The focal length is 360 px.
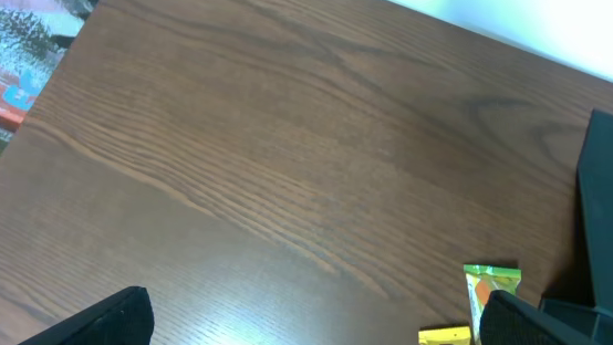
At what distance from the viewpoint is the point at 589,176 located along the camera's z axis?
407 mm

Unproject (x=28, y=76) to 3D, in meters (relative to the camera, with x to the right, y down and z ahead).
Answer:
(-0.560, -0.193, 0.732)

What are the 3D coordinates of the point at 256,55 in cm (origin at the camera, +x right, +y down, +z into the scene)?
(-6.6, -15.4, 47.8)

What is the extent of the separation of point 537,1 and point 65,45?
0.844 m

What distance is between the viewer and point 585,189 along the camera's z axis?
0.393 m

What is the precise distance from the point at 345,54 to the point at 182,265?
1.092 ft

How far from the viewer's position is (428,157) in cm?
43.2

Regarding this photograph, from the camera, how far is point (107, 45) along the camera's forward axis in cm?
49.7

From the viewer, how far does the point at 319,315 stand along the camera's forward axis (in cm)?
40.0

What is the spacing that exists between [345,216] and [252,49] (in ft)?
0.825

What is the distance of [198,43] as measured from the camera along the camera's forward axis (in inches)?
19.21

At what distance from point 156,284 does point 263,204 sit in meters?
0.157

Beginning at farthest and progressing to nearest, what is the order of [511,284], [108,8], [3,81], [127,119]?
[3,81], [108,8], [127,119], [511,284]

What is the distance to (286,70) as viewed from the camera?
0.471 metres

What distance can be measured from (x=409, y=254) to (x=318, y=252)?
0.106m

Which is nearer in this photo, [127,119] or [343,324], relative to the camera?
[343,324]

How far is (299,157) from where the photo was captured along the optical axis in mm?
443

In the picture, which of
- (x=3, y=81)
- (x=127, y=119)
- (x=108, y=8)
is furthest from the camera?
(x=3, y=81)

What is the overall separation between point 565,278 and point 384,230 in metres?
0.208

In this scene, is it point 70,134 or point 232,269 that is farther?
point 70,134

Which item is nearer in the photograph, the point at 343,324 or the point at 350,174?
the point at 343,324

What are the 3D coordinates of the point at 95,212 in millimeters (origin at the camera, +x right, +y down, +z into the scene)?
(-260, 50, 445)

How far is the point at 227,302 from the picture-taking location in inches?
16.15
